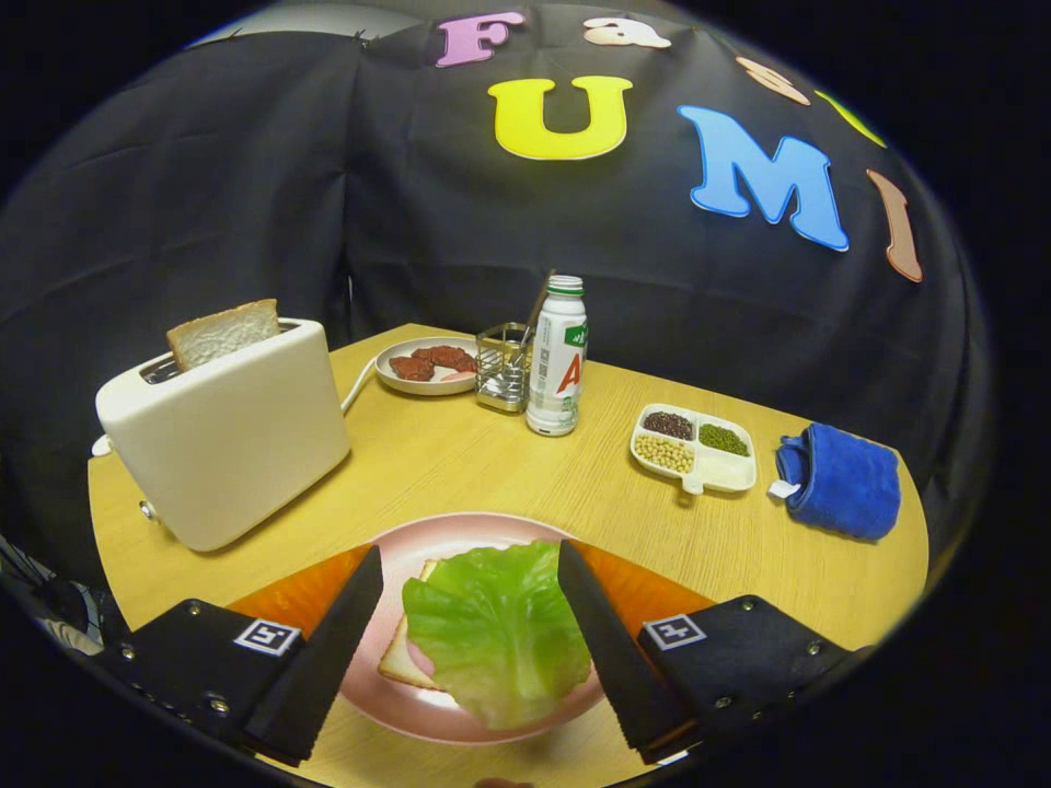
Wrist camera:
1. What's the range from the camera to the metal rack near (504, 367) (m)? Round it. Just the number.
0.45
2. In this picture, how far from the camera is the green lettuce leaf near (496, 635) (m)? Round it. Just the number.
0.15
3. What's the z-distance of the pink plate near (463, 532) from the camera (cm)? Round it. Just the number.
27
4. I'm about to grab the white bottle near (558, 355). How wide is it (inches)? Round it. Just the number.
2
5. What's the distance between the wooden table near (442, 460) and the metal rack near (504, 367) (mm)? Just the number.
159
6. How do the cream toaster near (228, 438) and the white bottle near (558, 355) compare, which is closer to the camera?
cream toaster
